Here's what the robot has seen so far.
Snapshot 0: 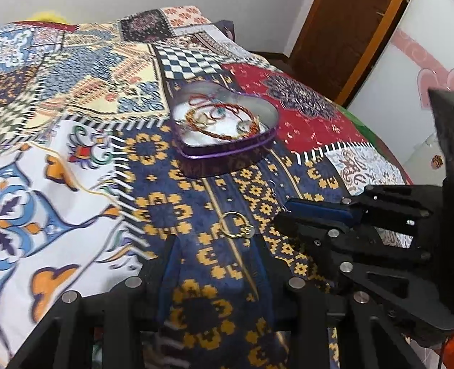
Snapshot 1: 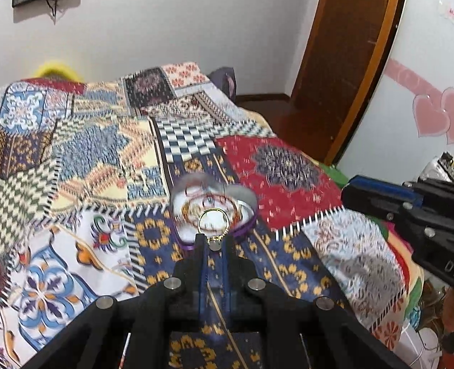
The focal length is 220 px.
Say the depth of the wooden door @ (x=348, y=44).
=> Around 1265 millimeters.
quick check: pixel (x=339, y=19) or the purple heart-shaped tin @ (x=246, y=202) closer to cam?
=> The purple heart-shaped tin @ (x=246, y=202).
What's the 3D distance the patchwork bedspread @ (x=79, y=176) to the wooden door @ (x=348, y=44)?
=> Around 1880 millimeters.
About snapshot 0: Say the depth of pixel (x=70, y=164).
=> Around 136 millimeters.
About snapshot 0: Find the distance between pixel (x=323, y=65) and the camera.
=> Around 1540 millimeters.
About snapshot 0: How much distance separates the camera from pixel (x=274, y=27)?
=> Around 1583 millimeters.
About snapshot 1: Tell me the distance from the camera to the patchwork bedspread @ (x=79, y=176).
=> Around 255 millimeters.
